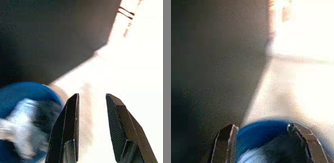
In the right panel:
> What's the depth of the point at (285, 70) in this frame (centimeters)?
100.8 centimeters
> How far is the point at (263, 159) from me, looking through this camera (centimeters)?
59.1 centimeters
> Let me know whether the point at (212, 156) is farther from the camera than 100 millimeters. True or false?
false
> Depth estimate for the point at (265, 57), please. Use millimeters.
1054 millimeters
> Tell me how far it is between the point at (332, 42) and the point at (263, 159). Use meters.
0.772 meters
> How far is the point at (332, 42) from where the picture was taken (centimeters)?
111.3 centimeters
